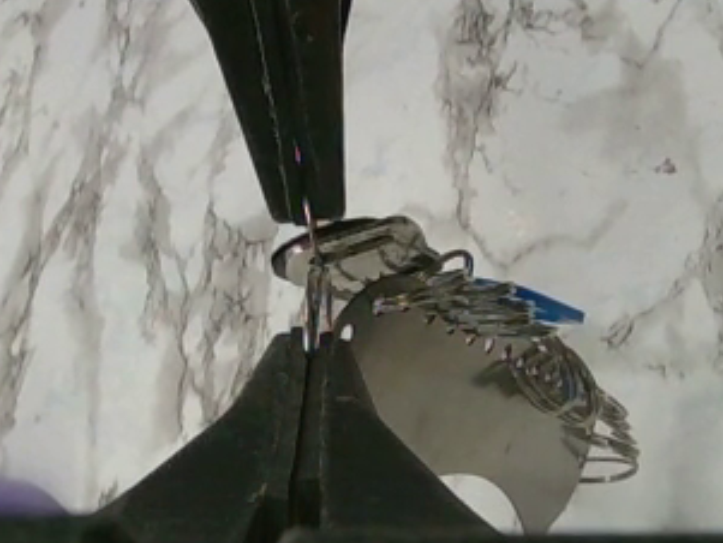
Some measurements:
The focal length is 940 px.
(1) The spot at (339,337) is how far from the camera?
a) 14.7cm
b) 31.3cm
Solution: a)
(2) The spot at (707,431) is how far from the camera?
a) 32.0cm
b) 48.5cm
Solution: a)
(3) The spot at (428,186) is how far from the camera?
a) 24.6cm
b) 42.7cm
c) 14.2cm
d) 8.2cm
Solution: b)
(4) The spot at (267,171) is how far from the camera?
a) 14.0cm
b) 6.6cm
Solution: a)
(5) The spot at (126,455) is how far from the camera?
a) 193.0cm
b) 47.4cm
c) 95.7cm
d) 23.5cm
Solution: b)
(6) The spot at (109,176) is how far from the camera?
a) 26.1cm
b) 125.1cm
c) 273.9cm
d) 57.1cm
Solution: d)
